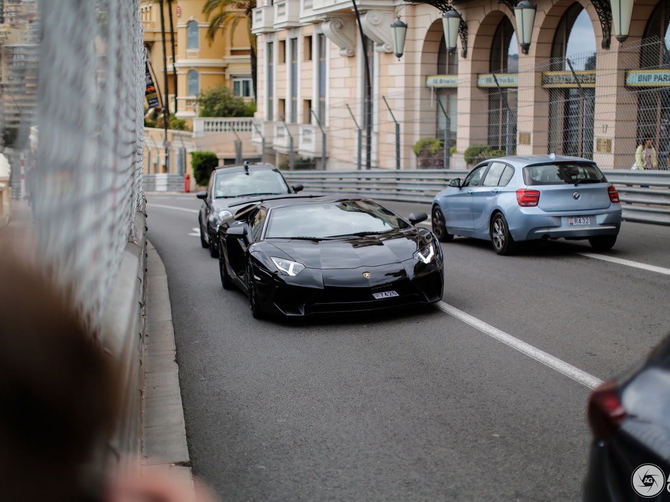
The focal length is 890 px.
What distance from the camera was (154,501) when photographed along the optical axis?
1.54 metres

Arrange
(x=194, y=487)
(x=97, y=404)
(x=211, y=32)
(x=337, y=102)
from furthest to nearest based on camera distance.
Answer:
1. (x=211, y=32)
2. (x=337, y=102)
3. (x=194, y=487)
4. (x=97, y=404)

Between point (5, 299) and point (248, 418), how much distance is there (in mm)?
4733

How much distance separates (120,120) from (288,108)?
43250 mm

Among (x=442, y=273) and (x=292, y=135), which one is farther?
(x=292, y=135)

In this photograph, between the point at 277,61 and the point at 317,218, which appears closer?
the point at 317,218

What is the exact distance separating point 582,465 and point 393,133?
24.4 meters

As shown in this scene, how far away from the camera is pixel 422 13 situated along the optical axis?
1311 inches

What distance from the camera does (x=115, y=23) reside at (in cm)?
371

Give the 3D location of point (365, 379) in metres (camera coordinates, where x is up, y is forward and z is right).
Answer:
(-0.97, 6.68, 0.23)

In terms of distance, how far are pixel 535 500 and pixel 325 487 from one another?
1056mm

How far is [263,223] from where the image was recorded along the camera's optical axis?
9.99 metres

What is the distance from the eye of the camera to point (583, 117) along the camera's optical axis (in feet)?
72.7

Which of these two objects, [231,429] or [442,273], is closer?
[231,429]

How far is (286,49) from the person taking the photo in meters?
47.8

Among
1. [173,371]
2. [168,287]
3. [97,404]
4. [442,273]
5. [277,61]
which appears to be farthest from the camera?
[277,61]

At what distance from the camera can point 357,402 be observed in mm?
6093

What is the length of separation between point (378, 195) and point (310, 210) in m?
18.5

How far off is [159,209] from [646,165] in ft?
56.6

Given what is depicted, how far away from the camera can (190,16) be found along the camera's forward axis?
7721 centimetres

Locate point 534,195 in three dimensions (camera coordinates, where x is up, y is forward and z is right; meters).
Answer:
(0.81, 13.02, 2.92)

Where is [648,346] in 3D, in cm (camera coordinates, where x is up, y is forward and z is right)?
(-79, 730, 257)

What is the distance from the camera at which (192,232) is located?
20774mm
